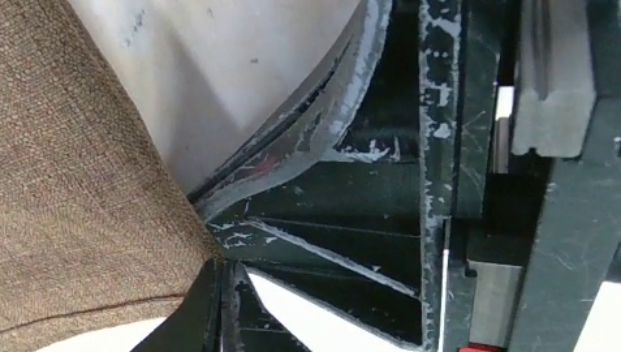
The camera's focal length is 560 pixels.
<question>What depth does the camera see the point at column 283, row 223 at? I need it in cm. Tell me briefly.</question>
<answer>The camera is 14.5 centimetres from the point at column 283, row 223.</answer>
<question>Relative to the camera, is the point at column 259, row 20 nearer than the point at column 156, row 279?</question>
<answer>yes</answer>
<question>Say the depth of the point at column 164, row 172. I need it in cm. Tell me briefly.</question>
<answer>The point at column 164, row 172 sits about 16.1 centimetres away.</answer>
